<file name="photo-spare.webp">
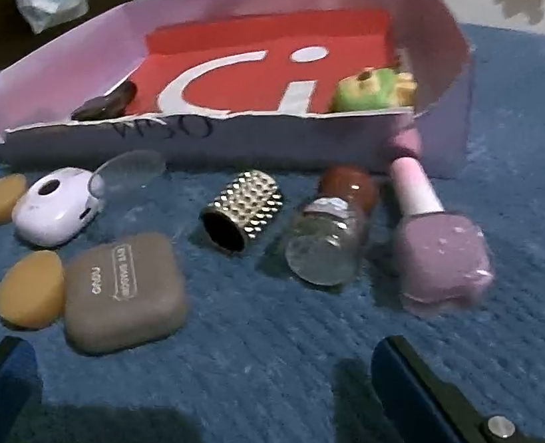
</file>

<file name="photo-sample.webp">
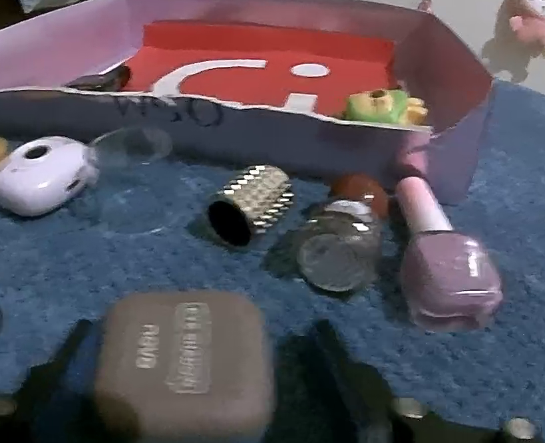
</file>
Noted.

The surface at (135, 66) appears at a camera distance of 35 cm.
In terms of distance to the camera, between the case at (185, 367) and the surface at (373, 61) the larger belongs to the surface at (373, 61).
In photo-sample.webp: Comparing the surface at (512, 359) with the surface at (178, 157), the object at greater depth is the surface at (178, 157).
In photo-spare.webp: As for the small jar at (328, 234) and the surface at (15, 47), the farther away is the surface at (15, 47).
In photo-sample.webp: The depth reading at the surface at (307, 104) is 28 cm.
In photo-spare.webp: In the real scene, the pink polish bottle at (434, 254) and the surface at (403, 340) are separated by 4 cm, point to point.
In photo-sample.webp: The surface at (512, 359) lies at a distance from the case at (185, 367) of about 11 cm.
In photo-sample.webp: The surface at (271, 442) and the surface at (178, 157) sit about 16 cm from each other.
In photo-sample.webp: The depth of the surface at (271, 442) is 10 cm.
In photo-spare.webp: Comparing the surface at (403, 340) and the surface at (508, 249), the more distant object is the surface at (508, 249).
